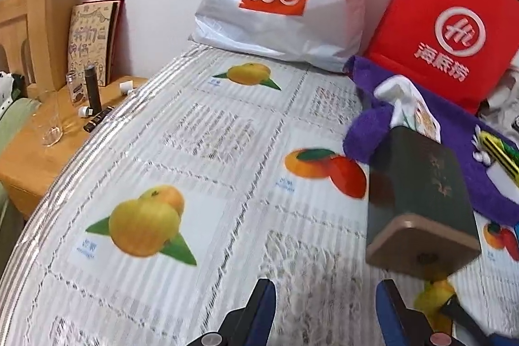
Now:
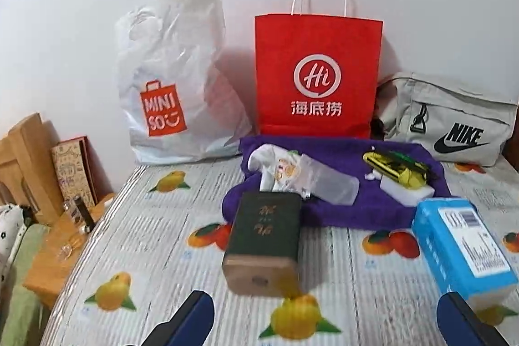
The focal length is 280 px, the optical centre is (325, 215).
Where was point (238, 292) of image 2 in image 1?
[372, 263]
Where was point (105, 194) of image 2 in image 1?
[121, 75]
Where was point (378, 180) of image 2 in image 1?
[486, 165]
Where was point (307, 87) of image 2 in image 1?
[446, 37]
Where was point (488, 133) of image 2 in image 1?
out of view
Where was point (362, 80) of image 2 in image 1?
[498, 58]
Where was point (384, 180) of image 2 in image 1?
[494, 168]
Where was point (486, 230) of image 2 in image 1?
out of view
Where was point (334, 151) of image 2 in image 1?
[442, 114]
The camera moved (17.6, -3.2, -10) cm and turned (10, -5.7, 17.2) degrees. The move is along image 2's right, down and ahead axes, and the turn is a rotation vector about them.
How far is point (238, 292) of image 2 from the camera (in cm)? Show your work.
Same point in image 1: (372, 263)
Lens distortion: too large to triangulate
Estimated depth ≈ 30.4 cm
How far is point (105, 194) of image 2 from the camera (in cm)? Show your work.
Same point in image 1: (121, 75)
Lens distortion: too large to triangulate
Estimated depth ≈ 69.3 cm
